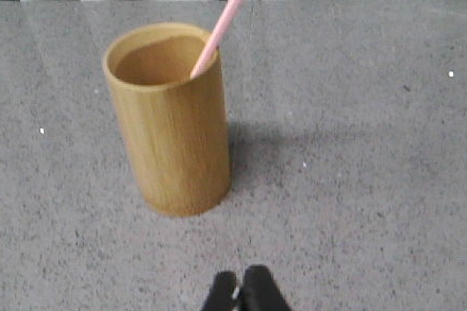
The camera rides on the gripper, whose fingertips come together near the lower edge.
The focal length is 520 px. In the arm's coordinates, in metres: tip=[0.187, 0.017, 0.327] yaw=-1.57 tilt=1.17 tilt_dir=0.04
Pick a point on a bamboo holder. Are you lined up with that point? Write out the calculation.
Bamboo holder: at (170, 114)
Where the gripper would land if lowered vertically: below the image
Gap right in the image ≈ -0.060 m
Gap up in the image ≈ 0.212 m
Image right, in the arm's axes = (cos(yaw), sin(yaw)) = (cos(-1.57), sin(-1.57)) = (0.001, -1.000)
Image up, in the arm's axes = (-sin(yaw), cos(yaw)) = (1.000, 0.001)
Move = gap right * image right + gap up * image up = -0.060 * (0.001, -1.000) + 0.212 * (1.000, 0.001) = (0.212, 0.060) m
New position = tip + move = (0.187, 0.017) + (0.212, 0.060) = (0.399, 0.077) m
Distance to move = sqrt(0.212^2 + 0.060^2) = 0.220 m
Lined up (within 0.02 m)? 0.220 >= 0.02, so no
